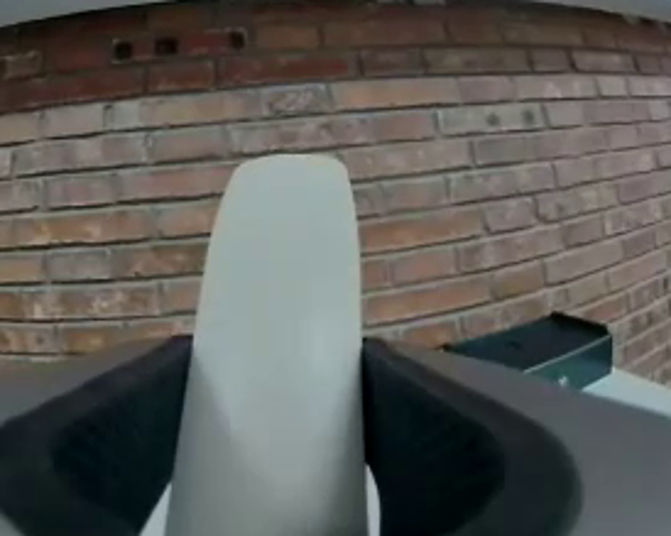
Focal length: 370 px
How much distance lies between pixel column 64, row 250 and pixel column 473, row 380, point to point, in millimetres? 629 millimetres.
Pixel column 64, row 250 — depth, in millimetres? 508 millimetres.
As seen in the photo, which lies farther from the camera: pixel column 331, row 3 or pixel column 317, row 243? Pixel column 331, row 3.
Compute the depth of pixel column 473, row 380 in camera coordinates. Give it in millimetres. 80 millimetres.
